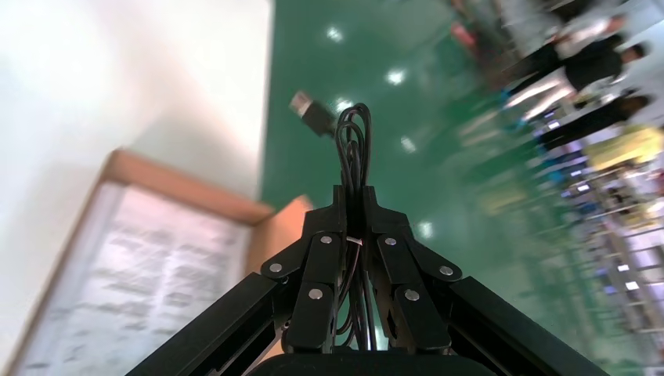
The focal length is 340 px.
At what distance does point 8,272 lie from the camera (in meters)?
0.273

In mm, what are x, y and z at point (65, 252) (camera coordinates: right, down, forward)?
(-235, 53, 295)

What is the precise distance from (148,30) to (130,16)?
2.5cm

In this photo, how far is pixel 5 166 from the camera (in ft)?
0.983

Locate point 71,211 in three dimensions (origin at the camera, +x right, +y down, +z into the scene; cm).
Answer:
(-24.5, 1.8, 31.6)

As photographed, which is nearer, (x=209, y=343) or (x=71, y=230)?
(x=209, y=343)

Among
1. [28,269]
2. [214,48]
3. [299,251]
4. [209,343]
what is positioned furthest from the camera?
[214,48]

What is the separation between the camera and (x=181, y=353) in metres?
0.071

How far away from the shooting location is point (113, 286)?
0.307 metres

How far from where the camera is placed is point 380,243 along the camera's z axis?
0.366 ft

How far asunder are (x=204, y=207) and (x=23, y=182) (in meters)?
0.160

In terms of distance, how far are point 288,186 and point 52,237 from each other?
274mm

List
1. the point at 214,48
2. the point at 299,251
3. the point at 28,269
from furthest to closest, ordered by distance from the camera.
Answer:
the point at 214,48, the point at 28,269, the point at 299,251

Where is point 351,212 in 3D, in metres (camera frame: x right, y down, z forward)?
(0.008, 0.009, 0.153)

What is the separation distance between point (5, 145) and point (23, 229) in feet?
0.268

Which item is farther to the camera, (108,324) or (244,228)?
(244,228)

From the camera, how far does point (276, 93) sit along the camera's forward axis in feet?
1.866

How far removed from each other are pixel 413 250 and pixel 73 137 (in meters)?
0.379

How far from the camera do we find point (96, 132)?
1.176 feet

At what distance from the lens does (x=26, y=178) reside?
0.305 m

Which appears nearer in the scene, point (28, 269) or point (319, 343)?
point (319, 343)

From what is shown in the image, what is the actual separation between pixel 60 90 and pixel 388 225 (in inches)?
15.77

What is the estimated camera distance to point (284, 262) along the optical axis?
0.340 ft
